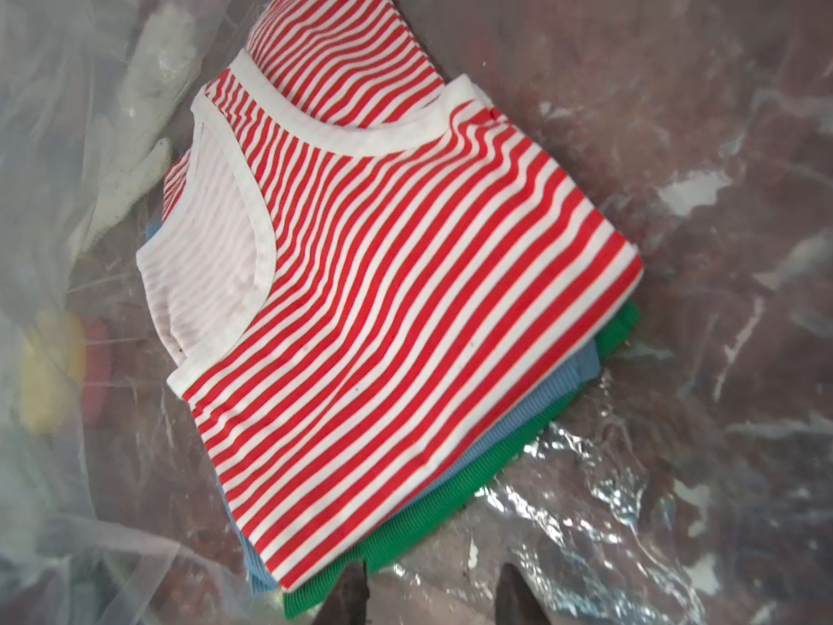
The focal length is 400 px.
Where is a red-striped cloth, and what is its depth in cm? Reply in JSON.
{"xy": [381, 265], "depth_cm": 16.6}
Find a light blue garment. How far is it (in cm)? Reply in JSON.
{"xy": [577, 370], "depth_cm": 13.1}
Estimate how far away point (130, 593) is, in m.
0.311
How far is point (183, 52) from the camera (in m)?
0.340
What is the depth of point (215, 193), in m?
0.237
